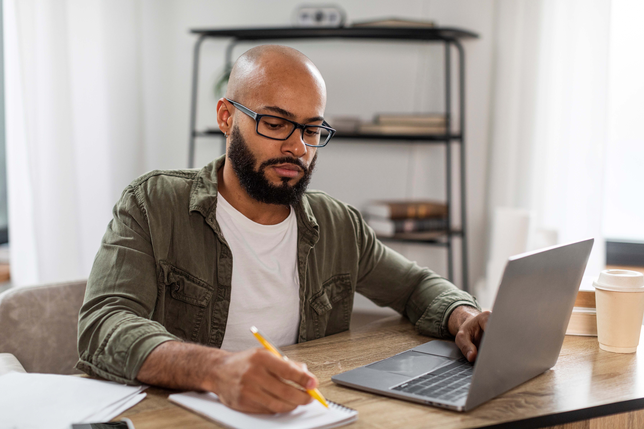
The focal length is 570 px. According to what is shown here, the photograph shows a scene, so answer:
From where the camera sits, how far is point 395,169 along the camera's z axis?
3078 millimetres

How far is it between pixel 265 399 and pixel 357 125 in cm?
214

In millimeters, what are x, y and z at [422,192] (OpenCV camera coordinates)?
(541, -117, 3066)

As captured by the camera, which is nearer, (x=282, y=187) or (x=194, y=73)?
(x=282, y=187)

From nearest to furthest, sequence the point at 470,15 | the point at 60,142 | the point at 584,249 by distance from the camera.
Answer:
the point at 584,249 < the point at 60,142 < the point at 470,15

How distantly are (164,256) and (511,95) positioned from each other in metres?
2.10

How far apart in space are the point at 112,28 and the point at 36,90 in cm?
71

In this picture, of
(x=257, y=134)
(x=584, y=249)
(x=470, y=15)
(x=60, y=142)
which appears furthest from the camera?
(x=470, y=15)

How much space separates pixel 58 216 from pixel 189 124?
1101mm

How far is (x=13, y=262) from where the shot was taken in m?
2.24

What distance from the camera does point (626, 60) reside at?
260 cm

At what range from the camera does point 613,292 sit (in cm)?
112

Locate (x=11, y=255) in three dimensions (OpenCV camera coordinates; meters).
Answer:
(-1.22, 0.16, 2.24)

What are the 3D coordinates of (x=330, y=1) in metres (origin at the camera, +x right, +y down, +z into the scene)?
(0.05, -1.13, 3.03)

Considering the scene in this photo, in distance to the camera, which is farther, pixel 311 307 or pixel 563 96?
pixel 563 96

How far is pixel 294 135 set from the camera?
51.6 inches

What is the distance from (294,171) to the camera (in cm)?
133

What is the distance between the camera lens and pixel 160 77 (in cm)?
324

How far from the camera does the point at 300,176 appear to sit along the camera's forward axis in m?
1.35

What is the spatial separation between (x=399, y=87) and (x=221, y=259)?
2.01 meters

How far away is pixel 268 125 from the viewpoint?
4.27 ft

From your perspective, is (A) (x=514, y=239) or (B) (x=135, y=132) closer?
(A) (x=514, y=239)

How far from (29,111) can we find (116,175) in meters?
0.73
